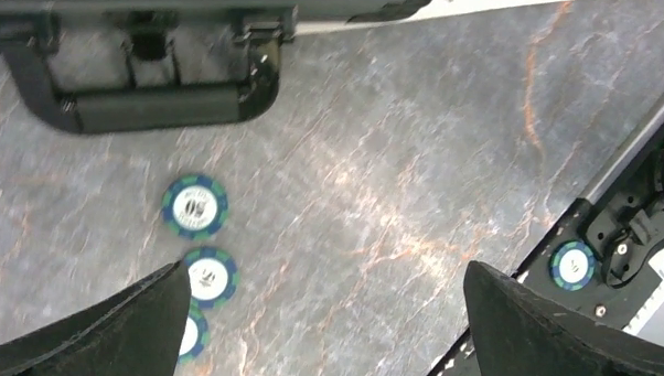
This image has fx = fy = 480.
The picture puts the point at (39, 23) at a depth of 23.1 centimetres.
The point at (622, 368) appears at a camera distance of 6.9 centimetres.
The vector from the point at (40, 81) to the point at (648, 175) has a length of 43.3 centimetres.
